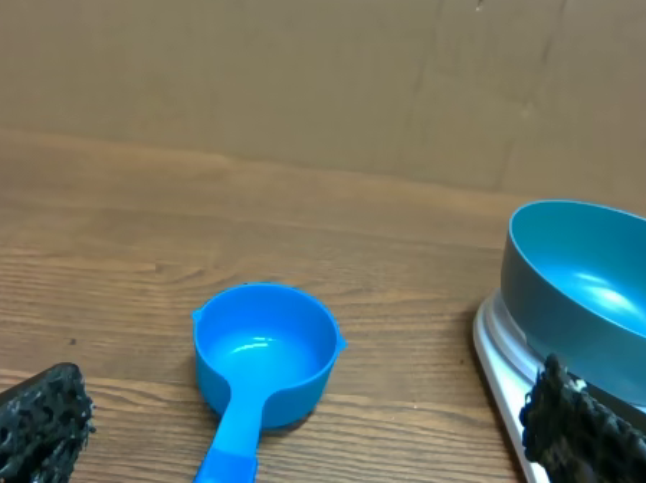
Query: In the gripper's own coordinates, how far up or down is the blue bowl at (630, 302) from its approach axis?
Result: down: 14.3 centimetres
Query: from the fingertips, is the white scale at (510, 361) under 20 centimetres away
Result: no
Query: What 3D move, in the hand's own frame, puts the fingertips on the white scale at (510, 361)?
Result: right: 13.1 centimetres, down: 15.1 centimetres, forward: 17.3 centimetres
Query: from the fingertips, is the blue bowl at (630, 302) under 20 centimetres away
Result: no
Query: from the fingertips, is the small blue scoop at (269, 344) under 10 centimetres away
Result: no
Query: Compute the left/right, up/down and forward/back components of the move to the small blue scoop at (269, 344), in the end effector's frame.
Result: left: 3.3 centimetres, down: 14.0 centimetres, forward: 17.9 centimetres
